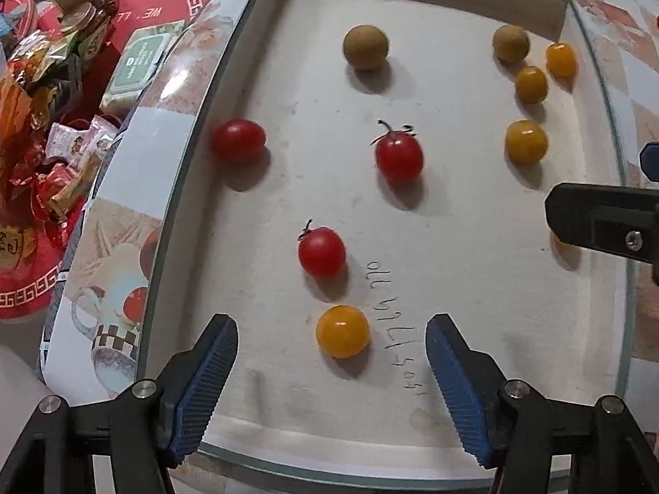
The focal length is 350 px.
(1) Which way across the photo must the yellow tomato at (342, 331) be dragged so that it reaches the red tomato at (238, 140)? Answer right or left.
Solution: left
(2) Which direction in the image, down or up, should the red tomato at (238, 140) be moved toward the shallow white tray at (461, 244)?
Solution: down
(3) Compared to the yellow tomato at (342, 331), is the red tomato at (238, 140) down or up on screen?
Solution: up
(4) Estimate the width of the yellow tomato at (342, 331): is it below 4 cm? Write 1 for yes and 0 for no.
Solution: 1
(5) Using the yellow tomato at (342, 331) as the anchor, say whether the shallow white tray at (461, 244) is right or left of it in the image.
Solution: right
